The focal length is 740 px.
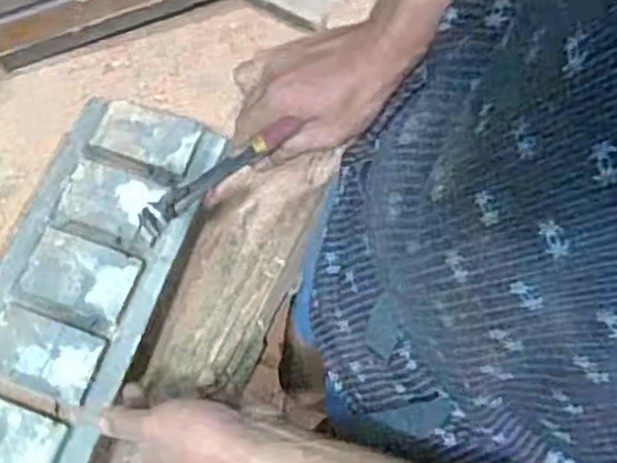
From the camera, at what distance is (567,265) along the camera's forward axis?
0.975 ft

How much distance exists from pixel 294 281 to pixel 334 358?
0.557ft

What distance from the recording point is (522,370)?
0.359 metres

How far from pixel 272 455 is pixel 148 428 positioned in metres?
0.090

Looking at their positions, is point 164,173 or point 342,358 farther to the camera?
point 164,173

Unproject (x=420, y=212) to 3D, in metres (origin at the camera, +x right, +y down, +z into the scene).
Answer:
(0.050, -0.008, 0.371)

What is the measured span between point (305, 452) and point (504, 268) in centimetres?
17.8

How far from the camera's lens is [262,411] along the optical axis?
1.558 ft

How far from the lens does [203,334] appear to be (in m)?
0.655

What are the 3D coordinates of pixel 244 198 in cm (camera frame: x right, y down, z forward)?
(-6.4, -3.1, 71.8)

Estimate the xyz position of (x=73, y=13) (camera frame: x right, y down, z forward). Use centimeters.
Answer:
(-23.4, -21.7, 72.5)

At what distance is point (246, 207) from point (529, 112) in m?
0.434

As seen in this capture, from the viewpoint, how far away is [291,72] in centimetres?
56.3

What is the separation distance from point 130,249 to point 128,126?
0.127 metres

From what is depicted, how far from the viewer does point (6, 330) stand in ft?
1.812

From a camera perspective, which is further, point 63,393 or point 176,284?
point 176,284

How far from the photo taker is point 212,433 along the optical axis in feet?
1.476

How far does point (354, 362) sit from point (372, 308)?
0.159ft

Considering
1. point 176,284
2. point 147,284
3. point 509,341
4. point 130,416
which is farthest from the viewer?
point 176,284

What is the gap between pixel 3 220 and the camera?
2.173 ft

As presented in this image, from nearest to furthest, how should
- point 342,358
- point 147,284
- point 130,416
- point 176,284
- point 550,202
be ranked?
1. point 550,202
2. point 130,416
3. point 342,358
4. point 147,284
5. point 176,284

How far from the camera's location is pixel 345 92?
549mm

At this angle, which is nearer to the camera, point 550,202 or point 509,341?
point 550,202
